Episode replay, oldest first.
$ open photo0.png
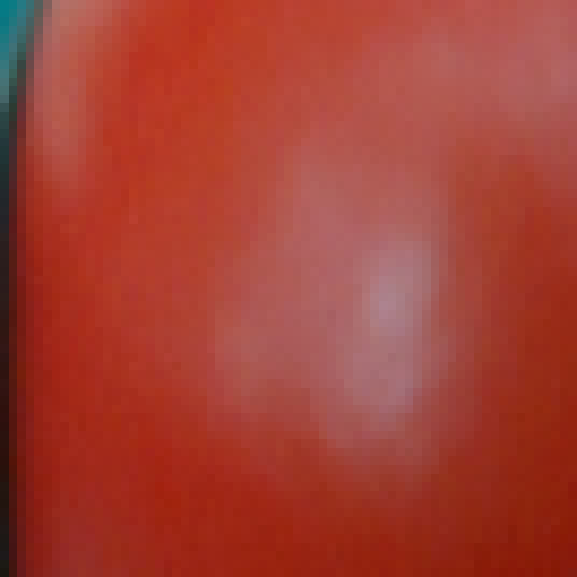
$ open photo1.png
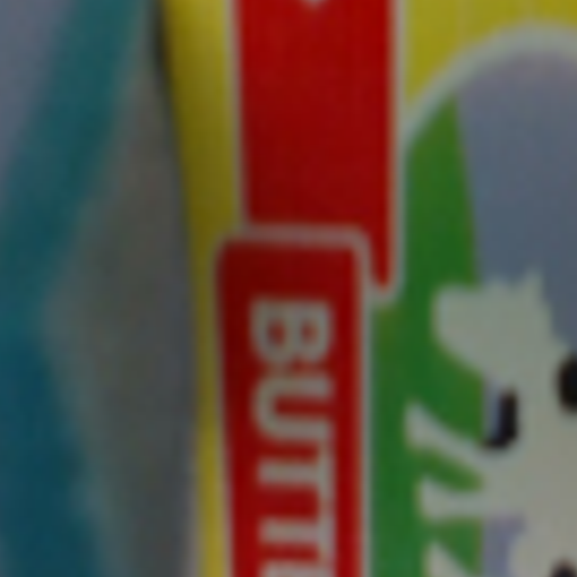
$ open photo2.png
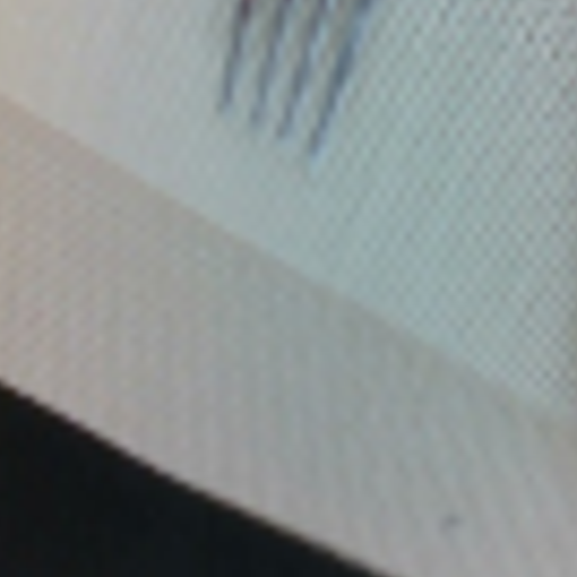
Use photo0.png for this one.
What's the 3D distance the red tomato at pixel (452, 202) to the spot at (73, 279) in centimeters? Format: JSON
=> {"result_cm": 1.9}
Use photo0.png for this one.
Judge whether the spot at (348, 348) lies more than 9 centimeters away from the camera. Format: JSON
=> {"result": false}
